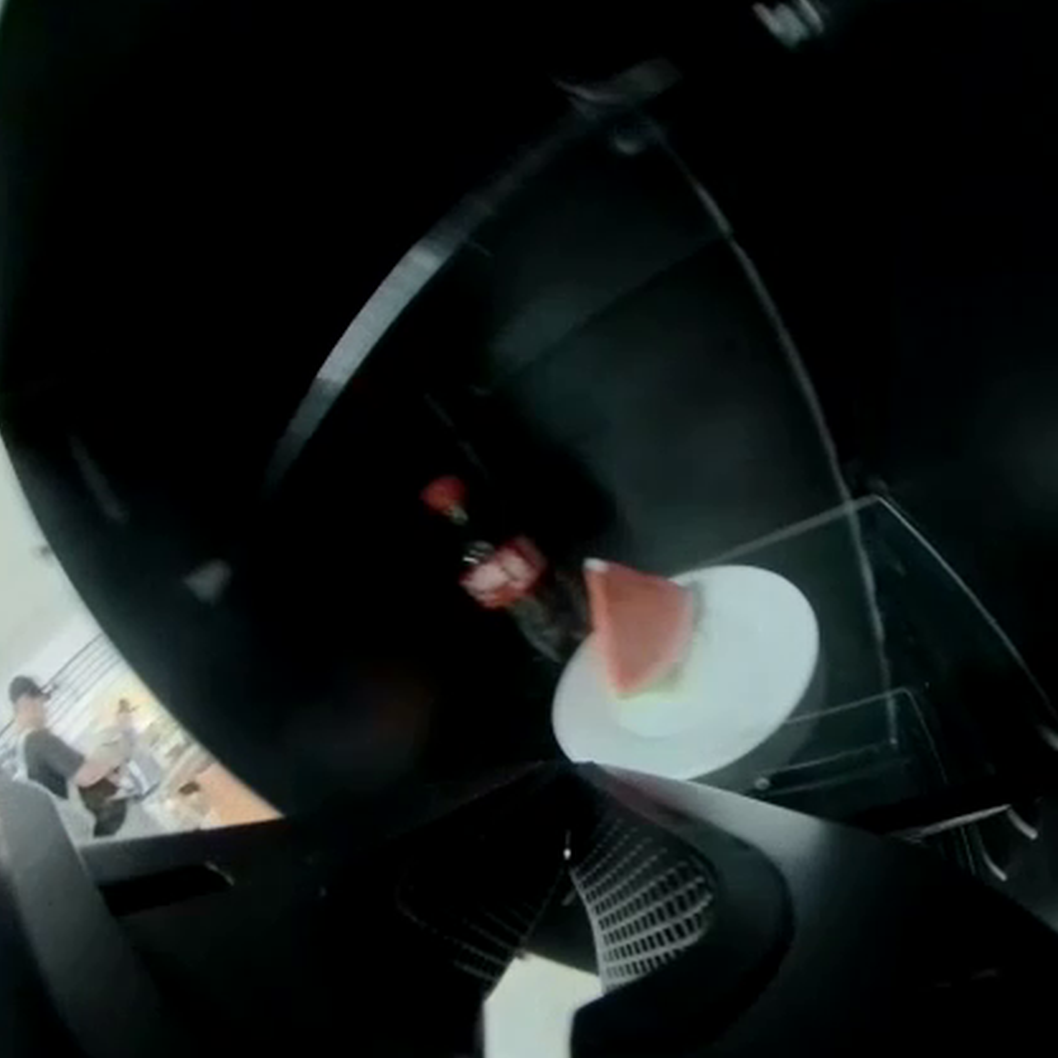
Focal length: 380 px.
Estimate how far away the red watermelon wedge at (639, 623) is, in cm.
20.4
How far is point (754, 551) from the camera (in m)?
0.30
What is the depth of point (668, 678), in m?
0.20
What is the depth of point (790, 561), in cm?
29.9
